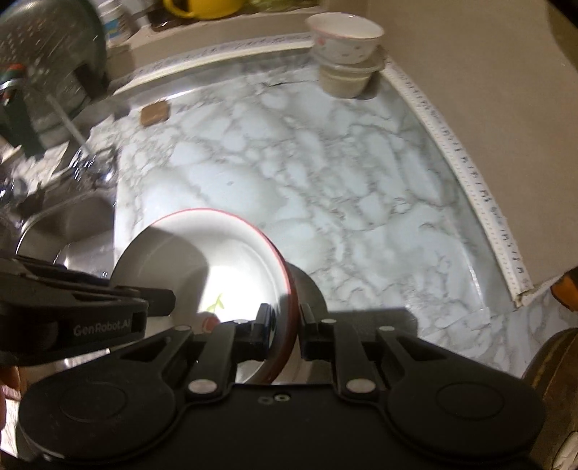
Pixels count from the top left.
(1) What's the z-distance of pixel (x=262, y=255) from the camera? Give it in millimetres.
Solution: 142 mm.
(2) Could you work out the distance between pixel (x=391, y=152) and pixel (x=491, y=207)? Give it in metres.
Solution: 0.165 m.
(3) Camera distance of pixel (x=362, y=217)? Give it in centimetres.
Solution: 31.1 cm.
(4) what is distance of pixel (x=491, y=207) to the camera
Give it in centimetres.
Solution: 24.6 cm.
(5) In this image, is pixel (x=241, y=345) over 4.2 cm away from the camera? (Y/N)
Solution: Y.
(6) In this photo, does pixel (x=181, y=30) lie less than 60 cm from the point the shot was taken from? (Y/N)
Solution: Y.
